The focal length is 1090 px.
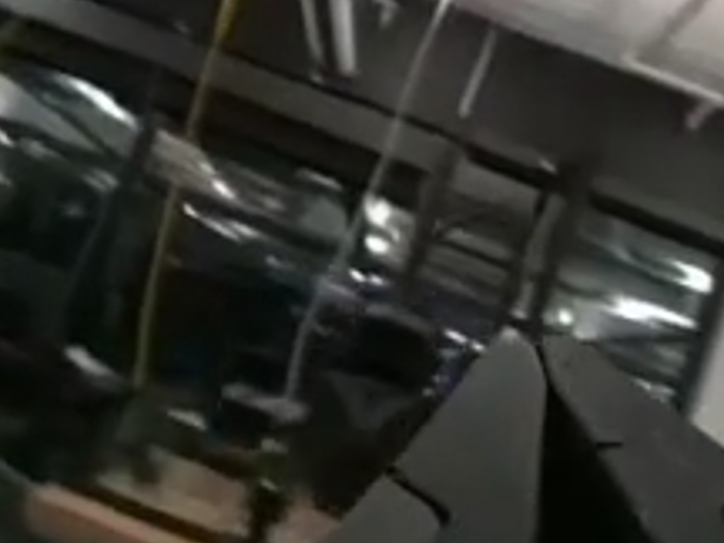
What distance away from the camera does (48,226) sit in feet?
12.99

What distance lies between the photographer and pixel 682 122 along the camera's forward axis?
3.98 m

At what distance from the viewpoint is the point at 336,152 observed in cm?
397.7

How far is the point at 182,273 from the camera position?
12.800ft

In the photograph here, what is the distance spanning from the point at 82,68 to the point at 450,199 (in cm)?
145.5

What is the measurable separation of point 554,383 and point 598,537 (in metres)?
0.02

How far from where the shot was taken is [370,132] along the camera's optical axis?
157.41 inches

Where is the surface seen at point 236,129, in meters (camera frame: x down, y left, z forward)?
(-0.526, 0.453, 4.012)

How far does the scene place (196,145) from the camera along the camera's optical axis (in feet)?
13.12

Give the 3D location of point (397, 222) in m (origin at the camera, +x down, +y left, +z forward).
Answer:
(-0.178, -0.134, 3.927)

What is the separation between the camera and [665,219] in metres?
3.90

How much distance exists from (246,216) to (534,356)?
386.4cm

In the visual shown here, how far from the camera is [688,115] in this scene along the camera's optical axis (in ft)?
13.08

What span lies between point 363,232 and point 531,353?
149.44 inches

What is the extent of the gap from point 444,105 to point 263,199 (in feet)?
2.47

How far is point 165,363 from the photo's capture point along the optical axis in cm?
384.1

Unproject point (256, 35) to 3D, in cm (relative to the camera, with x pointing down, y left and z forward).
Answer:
(-89.1, 39.0, 408.7)
